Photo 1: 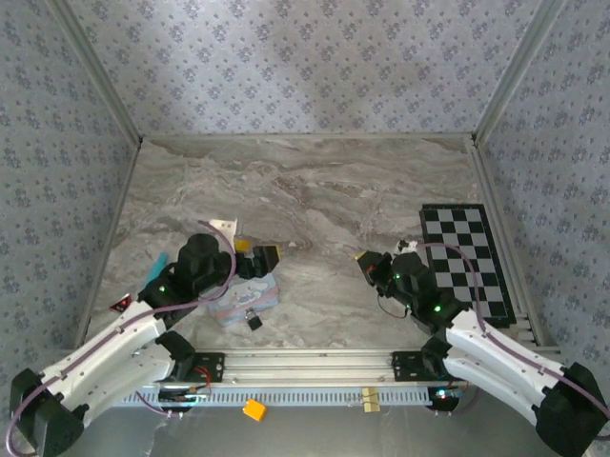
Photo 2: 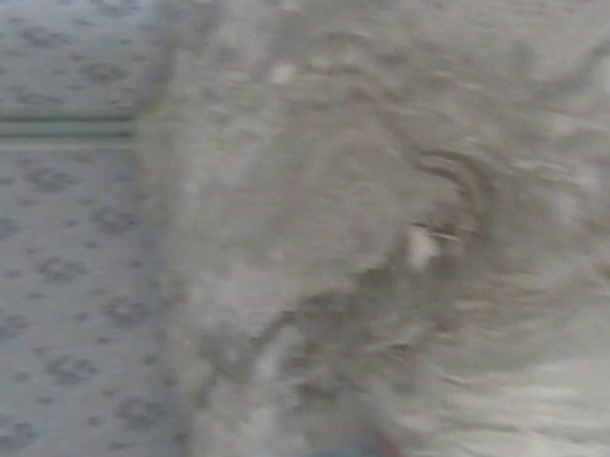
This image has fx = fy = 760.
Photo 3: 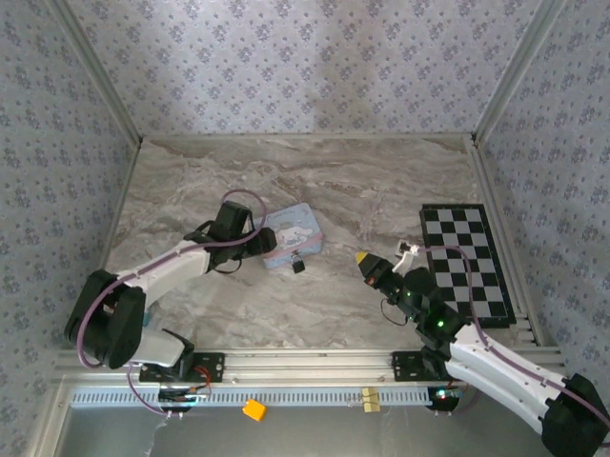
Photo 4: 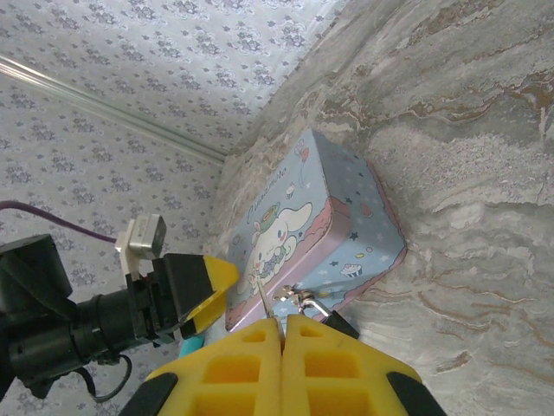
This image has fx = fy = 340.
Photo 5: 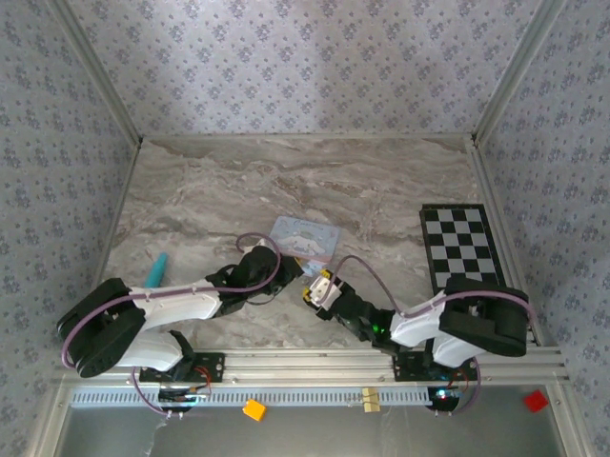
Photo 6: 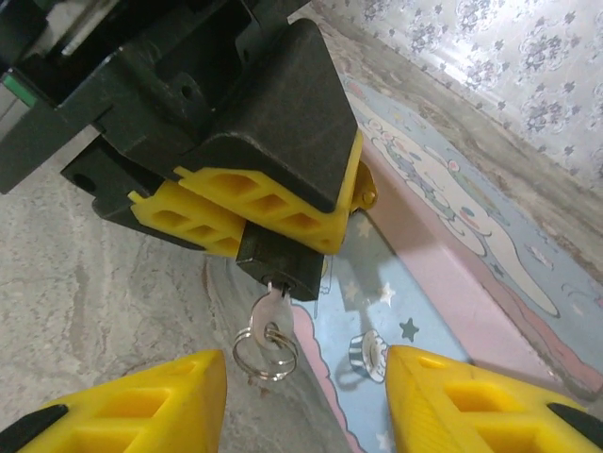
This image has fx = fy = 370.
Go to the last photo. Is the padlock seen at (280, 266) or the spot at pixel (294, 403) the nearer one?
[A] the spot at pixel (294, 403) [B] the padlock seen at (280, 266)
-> [B]
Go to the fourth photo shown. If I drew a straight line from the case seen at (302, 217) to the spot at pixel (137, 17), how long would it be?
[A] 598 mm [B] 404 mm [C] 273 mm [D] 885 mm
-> [A]
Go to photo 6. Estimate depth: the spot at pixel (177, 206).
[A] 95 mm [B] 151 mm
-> [A]
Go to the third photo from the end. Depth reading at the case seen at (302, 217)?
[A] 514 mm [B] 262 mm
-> [B]
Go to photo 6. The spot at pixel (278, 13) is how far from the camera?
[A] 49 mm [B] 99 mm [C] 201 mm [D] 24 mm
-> [B]
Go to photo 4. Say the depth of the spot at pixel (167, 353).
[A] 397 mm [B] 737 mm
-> [B]
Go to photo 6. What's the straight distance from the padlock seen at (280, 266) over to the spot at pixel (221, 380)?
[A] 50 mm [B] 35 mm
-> [B]
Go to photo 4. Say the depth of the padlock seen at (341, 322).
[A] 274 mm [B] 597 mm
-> [A]
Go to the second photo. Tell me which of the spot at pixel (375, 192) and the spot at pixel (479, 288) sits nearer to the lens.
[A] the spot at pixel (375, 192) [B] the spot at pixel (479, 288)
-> [B]
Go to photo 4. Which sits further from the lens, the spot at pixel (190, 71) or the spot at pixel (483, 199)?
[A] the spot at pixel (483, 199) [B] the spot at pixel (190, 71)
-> [B]
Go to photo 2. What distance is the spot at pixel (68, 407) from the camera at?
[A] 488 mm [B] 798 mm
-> [B]
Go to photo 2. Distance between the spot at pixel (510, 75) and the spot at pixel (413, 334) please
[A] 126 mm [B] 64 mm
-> [A]
